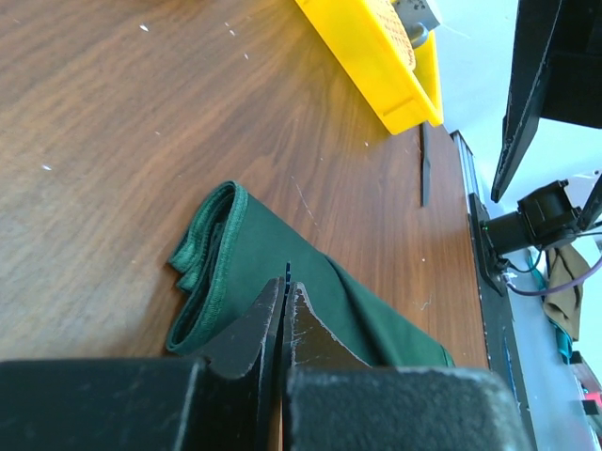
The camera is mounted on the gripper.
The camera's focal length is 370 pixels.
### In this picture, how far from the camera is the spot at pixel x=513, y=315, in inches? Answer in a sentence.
In this image, the depth of the spot at pixel x=513, y=315 is roughly 24 in.

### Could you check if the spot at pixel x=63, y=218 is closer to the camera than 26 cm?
Yes

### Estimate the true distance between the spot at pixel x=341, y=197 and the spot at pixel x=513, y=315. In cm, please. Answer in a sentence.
The segment joining the spot at pixel x=341, y=197 and the spot at pixel x=513, y=315 has a length of 46 cm.

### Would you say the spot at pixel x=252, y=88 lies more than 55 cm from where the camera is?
No

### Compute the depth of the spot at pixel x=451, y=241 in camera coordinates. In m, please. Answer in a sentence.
The spot at pixel x=451, y=241 is at a depth of 0.51 m.

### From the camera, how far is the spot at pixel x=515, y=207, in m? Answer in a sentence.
From the viewpoint of this photo, the spot at pixel x=515, y=207 is 0.91 m away.

